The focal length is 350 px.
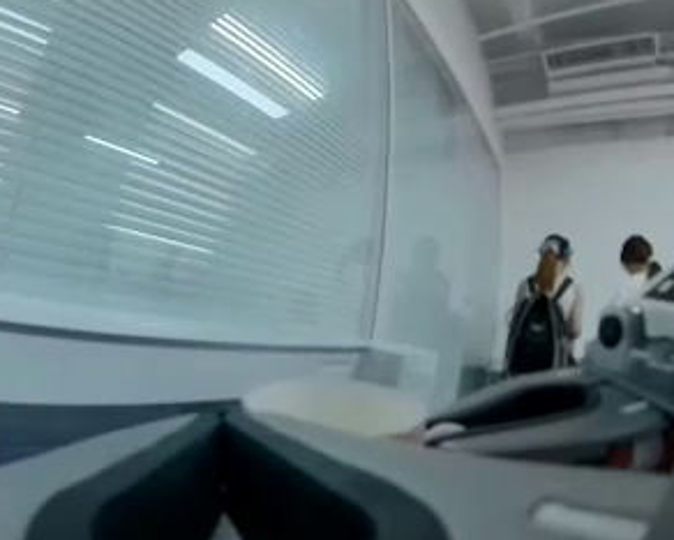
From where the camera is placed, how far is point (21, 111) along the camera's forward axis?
0.306 metres

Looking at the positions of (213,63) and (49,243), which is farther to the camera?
(213,63)

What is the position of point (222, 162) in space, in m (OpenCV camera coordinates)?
(-0.211, -0.210, 0.629)

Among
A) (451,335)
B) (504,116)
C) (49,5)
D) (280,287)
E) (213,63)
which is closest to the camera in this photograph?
(49,5)

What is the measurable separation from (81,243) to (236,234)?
31.3 centimetres

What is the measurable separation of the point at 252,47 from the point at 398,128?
776 mm

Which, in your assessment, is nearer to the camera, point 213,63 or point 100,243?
point 100,243

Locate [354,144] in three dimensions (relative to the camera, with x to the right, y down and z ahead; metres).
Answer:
(0.066, -0.380, 1.065)

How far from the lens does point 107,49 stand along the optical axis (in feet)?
1.333

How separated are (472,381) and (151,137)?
8.811ft

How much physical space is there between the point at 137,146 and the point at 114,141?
4.1cm

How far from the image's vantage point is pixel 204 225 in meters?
0.595

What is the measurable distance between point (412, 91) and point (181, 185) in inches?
51.38

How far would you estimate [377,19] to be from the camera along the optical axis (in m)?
1.281

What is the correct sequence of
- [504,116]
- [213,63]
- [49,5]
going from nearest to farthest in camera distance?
[49,5] → [213,63] → [504,116]

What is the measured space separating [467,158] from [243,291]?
2045 mm

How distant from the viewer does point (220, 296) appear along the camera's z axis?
636mm

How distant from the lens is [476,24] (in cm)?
304.8

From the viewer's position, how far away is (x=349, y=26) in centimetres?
108.4

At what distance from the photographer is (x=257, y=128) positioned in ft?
2.324

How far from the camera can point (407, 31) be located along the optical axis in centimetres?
153.6

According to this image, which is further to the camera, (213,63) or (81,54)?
(213,63)

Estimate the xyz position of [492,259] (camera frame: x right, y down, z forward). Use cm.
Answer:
(129.5, -7.5, 302.0)
